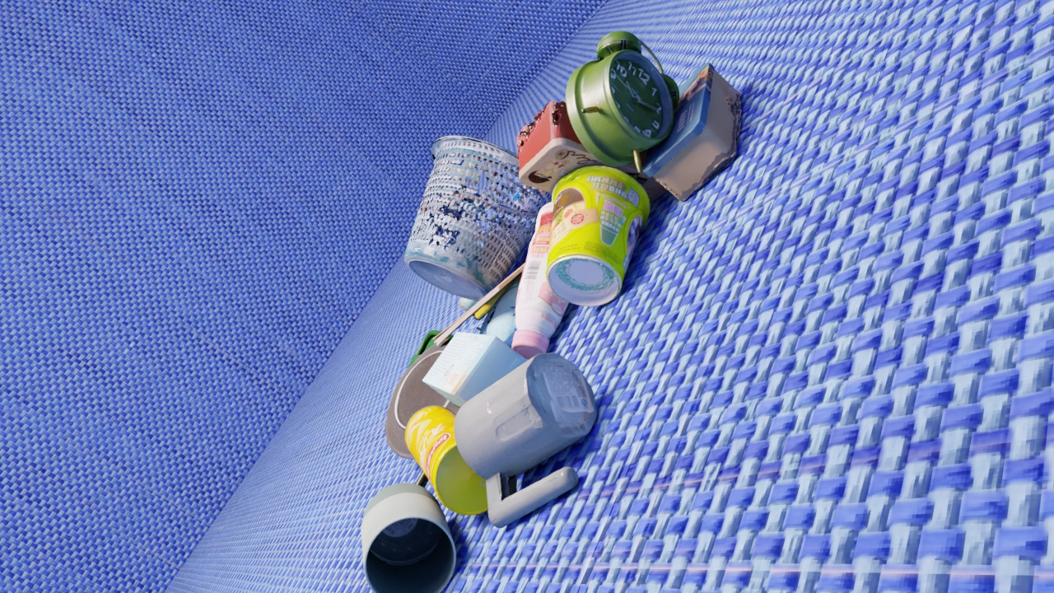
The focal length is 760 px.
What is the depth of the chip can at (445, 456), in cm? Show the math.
Edges: (422, 408), (473, 515)
Real size across the view ≈ 12.4 cm
Size in the image = √((473 − 422)² + (515 − 408)²) = 119 px
Distance = focal length × real size ÷ size in the image = 760 × 12.4 ÷ 119 = 79.2 cm
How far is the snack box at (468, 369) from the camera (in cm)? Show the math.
Edges: (499, 338), (453, 403)
Real size across the view ≈ 8.9 cm
Size in the image = √((499 − 453)² + (403 − 338)²) = 80 px
Distance = focal length × real size ÷ size in the image = 760 × 8.9 ÷ 80 = 84.5 cm
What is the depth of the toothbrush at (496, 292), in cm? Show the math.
Edges: (542, 223), (461, 305)
Real size across the view ≈ 20.2 cm
Size in the image = √((542 − 461)² + (305 − 223)²) = 115 px
Distance = focal length × real size ÷ size in the image = 760 × 20.2 ÷ 115 = 133.5 cm
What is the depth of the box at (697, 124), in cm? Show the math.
Edges: (728, 83), (670, 192)
Real size across the view ≈ 13.6 cm
Size in the image = √((728 − 670)² + (192 − 83)²) = 123 px
Distance = focal length × real size ÷ size in the image = 760 × 13.6 ÷ 123 = 84.0 cm
